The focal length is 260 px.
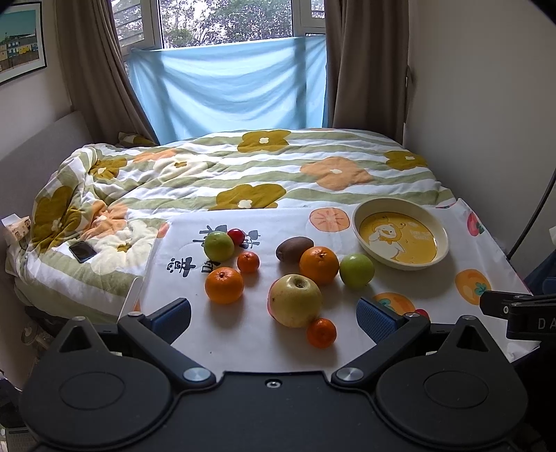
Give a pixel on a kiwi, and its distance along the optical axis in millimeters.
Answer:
[294,248], 417 millimeters

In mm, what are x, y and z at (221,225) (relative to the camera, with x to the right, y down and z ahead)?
(-107, -32, 523)

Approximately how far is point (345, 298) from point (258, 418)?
1.164 ft

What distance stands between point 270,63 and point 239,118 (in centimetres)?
43.7

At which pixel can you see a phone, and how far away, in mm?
(82, 251), 756 mm

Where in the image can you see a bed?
(243,167)

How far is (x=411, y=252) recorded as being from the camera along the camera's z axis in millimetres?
432

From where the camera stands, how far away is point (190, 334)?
1.129 ft

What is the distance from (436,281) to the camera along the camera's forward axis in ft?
1.265

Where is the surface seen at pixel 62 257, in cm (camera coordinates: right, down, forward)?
(-76.5, 5.8, 70.4)

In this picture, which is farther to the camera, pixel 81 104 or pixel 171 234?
pixel 81 104

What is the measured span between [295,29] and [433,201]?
132.4cm

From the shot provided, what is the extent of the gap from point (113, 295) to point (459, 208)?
3.142 ft

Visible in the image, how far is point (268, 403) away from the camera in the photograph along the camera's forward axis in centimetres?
5.3

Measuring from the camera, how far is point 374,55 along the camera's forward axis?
3.846 feet

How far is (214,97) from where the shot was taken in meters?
1.493

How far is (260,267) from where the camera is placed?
0.436 metres

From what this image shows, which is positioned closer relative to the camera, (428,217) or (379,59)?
(428,217)

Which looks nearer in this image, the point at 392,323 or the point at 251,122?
the point at 392,323

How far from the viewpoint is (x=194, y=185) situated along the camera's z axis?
1034 millimetres
